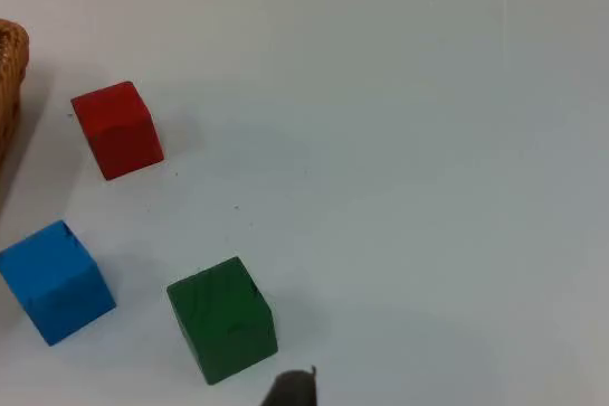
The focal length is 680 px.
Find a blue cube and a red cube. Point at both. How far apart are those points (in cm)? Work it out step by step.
Blue cube: at (55, 280), depth ≈ 41.8 cm
Red cube: at (115, 117), depth ≈ 51.3 cm
Difference in the image plane ≈ 11.5 cm
Depth difference = 51.3 - 41.8 = 9.5 cm
Total distance = √(difference in the image plane² + depth difference²) = √(11.5² + 9.5²) = 14.9 cm
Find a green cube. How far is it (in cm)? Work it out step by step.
Position in the image: (221, 310)
Edge pixels: (202, 271), (247, 366)
Size in pixels = √((247 - 202)² + (366 - 271)²) = 105 px
Real size ≈ 6.6 cm
Depth = focal length · real size / size in pixels = 680 · 6.6 / 105 = 42.7 cm
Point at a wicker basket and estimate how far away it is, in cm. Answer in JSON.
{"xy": [8, 36], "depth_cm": 56.0}
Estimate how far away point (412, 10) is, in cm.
68.6
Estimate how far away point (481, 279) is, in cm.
47.3
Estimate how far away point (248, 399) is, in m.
0.42
